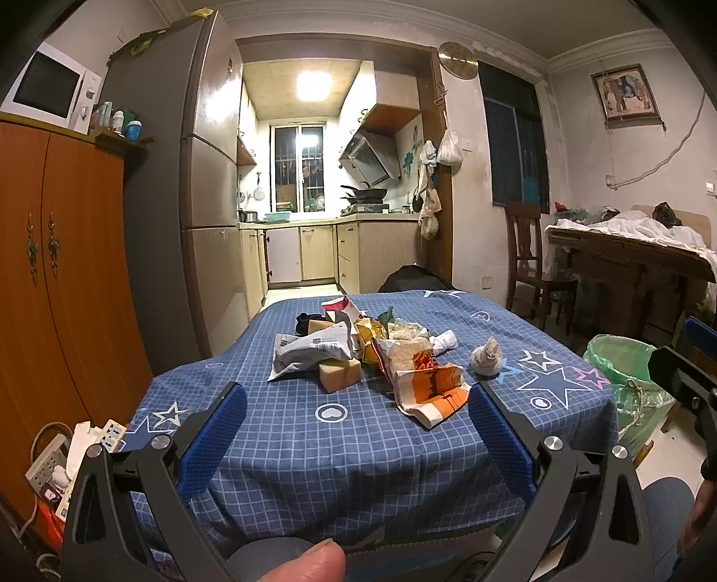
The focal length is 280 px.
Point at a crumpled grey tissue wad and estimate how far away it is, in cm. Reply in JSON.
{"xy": [486, 357], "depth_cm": 37.3}
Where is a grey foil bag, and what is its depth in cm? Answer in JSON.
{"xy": [312, 352], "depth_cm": 39.9}
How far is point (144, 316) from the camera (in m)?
0.85
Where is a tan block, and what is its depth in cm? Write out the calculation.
Pixel: (341, 375)
Edge pixels: (338, 360), (342, 389)
Span in pixels = sqrt((342 - 338)**2 + (389 - 360)**2) = 29 px
Physical span ~ 4.3 cm
Depth = focal length * physical span / span in pixels = 280 * 4.3 / 29 = 41.5 cm
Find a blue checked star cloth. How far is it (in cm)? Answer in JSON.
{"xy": [350, 452], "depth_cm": 26.6}
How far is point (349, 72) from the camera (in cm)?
199.9
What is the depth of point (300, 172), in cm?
357.5
